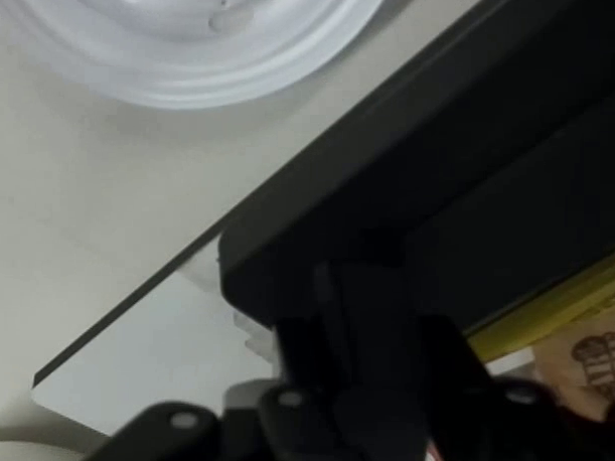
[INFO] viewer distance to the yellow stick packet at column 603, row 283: 19.6 cm.
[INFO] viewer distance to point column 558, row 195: 16.5 cm.
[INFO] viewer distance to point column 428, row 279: 17.7 cm.
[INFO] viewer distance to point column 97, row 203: 20.8 cm.
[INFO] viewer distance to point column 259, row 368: 22.6 cm.
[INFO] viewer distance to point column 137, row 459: 10.6 cm.
